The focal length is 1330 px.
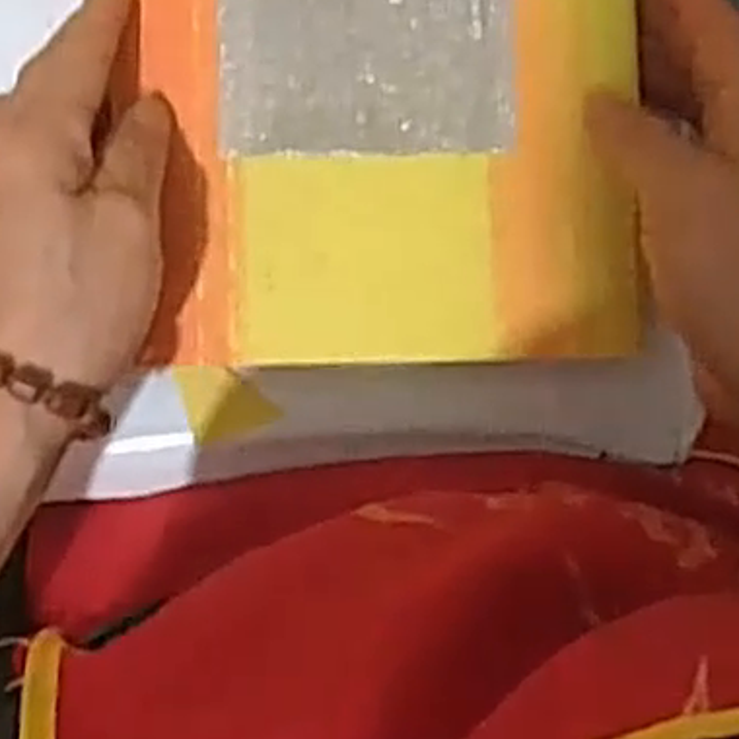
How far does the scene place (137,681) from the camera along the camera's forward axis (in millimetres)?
269

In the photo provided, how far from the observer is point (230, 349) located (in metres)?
0.41

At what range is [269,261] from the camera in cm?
40.8

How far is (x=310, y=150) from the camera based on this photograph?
1.334 feet

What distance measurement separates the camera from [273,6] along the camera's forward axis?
40.4 centimetres

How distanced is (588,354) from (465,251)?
0.162ft

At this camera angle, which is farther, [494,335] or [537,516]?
[494,335]

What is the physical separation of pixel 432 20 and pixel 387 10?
0.047 ft

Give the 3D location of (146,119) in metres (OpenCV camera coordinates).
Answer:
(-0.066, -0.074, 0.386)

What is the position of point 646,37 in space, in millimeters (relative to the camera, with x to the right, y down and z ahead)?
(85, -102, 402)

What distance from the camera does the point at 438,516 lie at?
33.0 cm

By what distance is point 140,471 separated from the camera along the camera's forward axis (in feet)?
1.44

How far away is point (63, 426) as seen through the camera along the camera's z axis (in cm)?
33.9

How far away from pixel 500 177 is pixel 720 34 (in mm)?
77

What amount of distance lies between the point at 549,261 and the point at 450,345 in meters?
0.04

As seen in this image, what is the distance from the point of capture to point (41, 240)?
0.34 meters

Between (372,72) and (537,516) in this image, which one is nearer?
(537,516)

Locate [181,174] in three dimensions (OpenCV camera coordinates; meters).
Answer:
(-0.058, -0.060, 0.405)

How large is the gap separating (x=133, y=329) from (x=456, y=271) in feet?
0.35

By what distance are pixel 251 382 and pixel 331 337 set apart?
0.04 metres
